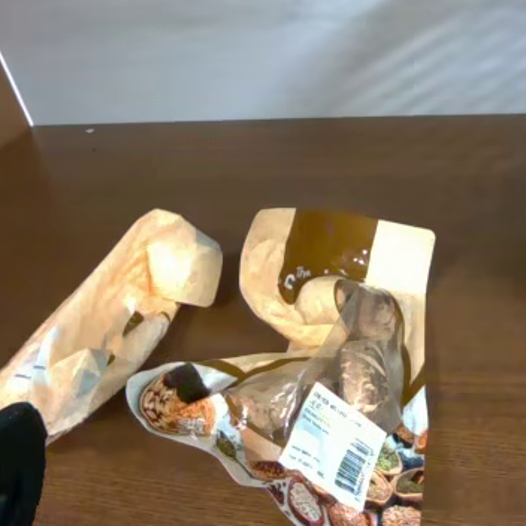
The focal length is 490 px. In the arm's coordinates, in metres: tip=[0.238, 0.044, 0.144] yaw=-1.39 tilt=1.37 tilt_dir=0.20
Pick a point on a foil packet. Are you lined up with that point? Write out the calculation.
Foil packet: pixel (130, 280)
Where the gripper would land if lowered straight down: below the picture
Gap right in the picture ≈ -0.141 m
Gap up in the picture ≈ 0.199 m
Picture right, in the arm's axes = (cos(yaw), sin(yaw)) = (cos(-1.39), sin(-1.39)) = (0.180, -0.984)
Picture up, in the arm's axes = (-sin(yaw), cos(yaw)) = (0.984, 0.180)
Move = gap right · picture right + gap up · picture up = -0.141 · (0.180, -0.984) + 0.199 · (0.984, 0.180) = (0.170, 0.175) m
Target = tip + move = (0.238, 0.044) + (0.170, 0.175) = (0.408, 0.219) m
Length of the move = √(0.170² + 0.175²) = 0.244 m
Lined up (within 0.02 m)? 0.244 ≥ 0.02, so no
